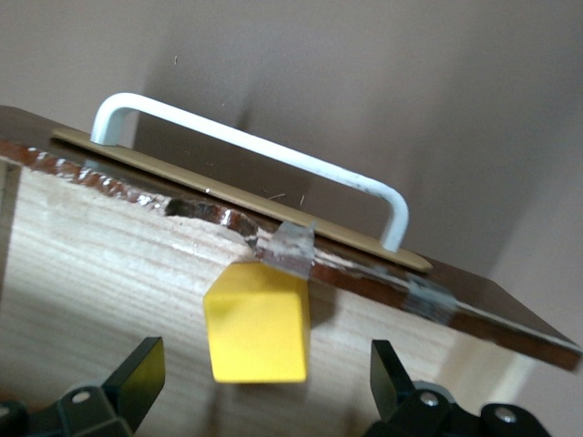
Compare the block at (257, 322) with point (243, 37): which one is closer to the camera? Answer: the block at (257, 322)
Compare point (199, 58) with the handle at (267, 149): which one is closer to the camera? Answer: the handle at (267, 149)
How far is the block at (257, 322) away from the handle at (267, 149), in meters? Answer: 0.085 metres
Would you say point (505, 102) sits under 0.13 metres away from the camera? Reply YES or NO. Answer: NO
Work out how far point (516, 177) is from the camera's viewpoint. Give it in meters. Answer: 0.305 metres
Estimate the camera's range to point (519, 83). Give it in meters. Answer: 0.286 metres
If I'm looking through this camera, how far away is point (549, 188), in meters? Answer: 0.304 metres
How far away does point (555, 185) sit from the point where this was shot, in meters? Answer: 0.303 metres
